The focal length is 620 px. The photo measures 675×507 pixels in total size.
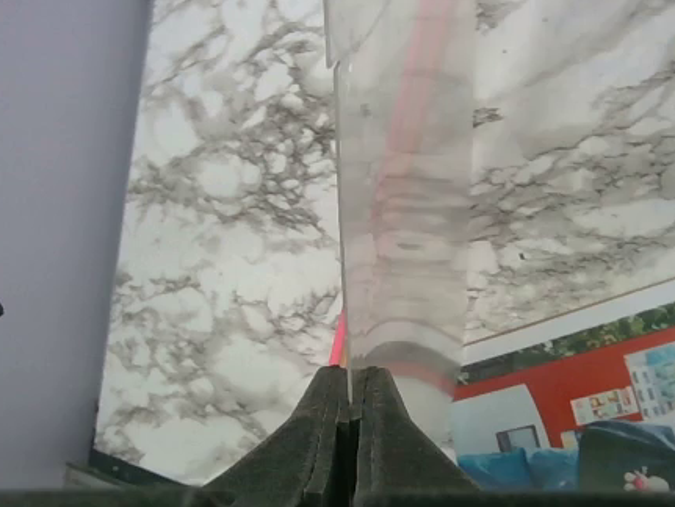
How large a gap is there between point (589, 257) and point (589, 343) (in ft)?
0.20

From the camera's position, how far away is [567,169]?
1.490 ft

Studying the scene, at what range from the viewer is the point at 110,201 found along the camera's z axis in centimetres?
89.8

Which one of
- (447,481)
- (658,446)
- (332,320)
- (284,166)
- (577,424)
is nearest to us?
(447,481)

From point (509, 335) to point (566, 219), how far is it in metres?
0.10

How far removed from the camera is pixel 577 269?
43.6 cm

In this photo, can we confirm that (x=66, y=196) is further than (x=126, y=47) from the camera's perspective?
No

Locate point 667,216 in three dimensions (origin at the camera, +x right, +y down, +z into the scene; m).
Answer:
(0.223, -0.025, 0.401)

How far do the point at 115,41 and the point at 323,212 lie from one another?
0.50 meters

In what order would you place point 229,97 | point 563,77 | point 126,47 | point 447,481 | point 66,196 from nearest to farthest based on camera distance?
point 447,481 < point 563,77 < point 229,97 < point 66,196 < point 126,47

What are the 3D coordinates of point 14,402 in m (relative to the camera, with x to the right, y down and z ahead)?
(-0.410, 0.191, 0.798)

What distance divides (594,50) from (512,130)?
82 millimetres

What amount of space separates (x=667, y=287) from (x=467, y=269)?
0.506ft

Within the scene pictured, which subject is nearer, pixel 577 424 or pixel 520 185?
pixel 577 424

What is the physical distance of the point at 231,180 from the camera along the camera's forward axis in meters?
0.71

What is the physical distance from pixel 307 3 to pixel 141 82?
0.36 m

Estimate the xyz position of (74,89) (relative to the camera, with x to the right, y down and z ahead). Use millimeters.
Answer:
(-352, -218, 868)

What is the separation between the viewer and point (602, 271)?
0.42 meters

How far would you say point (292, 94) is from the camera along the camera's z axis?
0.67 m

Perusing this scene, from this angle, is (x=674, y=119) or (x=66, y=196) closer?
(x=674, y=119)

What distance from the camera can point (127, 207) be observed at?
85.1cm

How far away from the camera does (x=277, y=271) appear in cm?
64.0

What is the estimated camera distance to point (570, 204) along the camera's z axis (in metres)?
0.45
